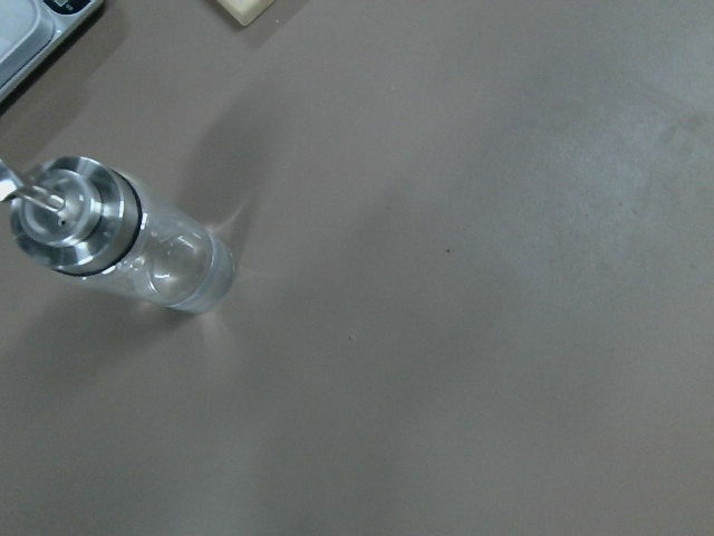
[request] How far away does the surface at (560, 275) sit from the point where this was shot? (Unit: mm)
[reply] Around 372 millimeters.
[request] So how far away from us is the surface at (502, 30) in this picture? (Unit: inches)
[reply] I'd estimate 16.0 inches.
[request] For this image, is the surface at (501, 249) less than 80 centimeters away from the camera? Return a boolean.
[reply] true
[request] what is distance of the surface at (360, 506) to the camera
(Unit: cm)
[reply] Somewhere near 35.3 centimeters.
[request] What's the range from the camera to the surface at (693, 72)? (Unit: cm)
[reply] I'd estimate 39.1 centimeters.
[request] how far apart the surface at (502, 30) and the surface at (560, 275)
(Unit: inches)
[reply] That's roughly 7.8 inches.
